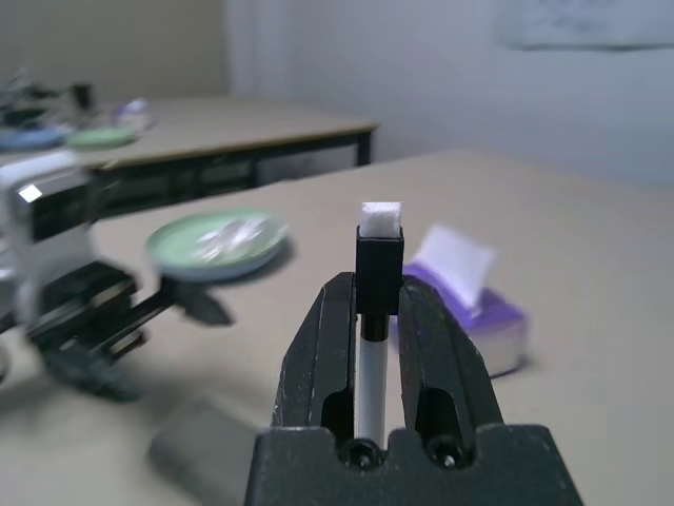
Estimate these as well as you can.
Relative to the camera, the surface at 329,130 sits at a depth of 144.3 cm.
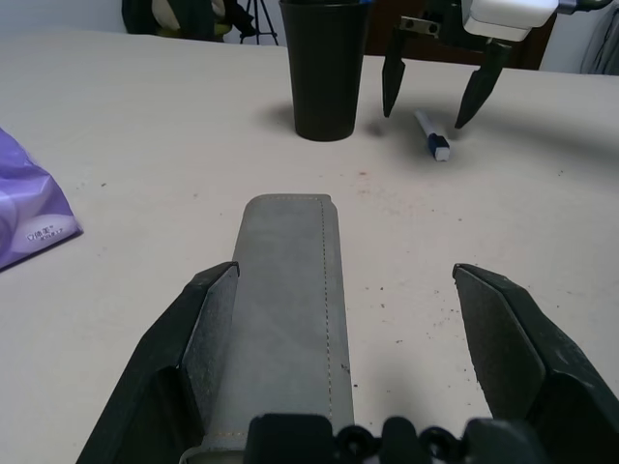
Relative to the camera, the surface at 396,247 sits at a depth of 24.0 cm.
